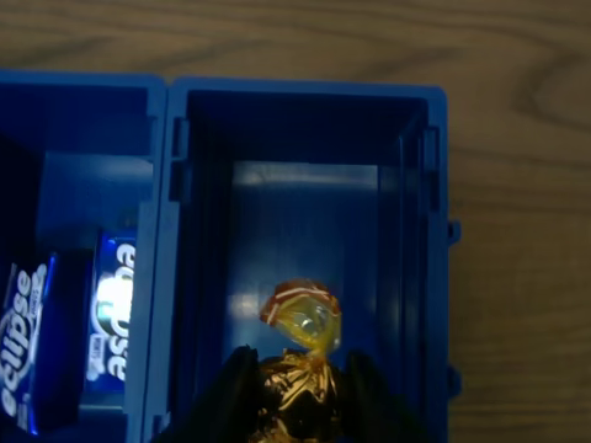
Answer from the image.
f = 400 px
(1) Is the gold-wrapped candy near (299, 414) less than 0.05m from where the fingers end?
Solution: yes
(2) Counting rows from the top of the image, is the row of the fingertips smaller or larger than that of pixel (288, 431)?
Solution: smaller
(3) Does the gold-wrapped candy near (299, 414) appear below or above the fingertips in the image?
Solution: below
